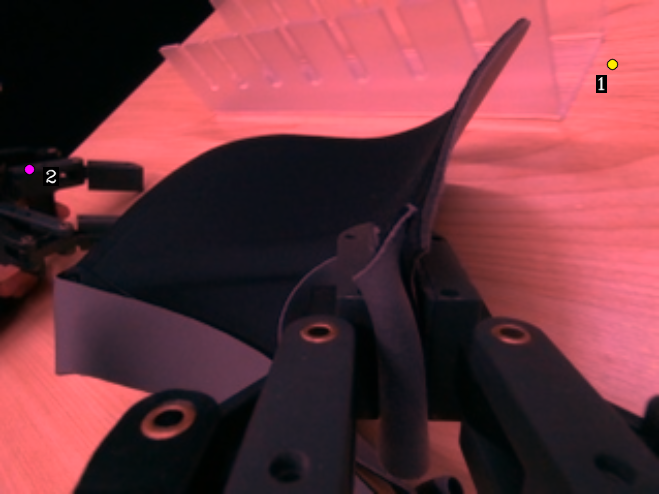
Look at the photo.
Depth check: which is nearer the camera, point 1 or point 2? point 1
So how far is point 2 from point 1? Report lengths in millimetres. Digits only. 338
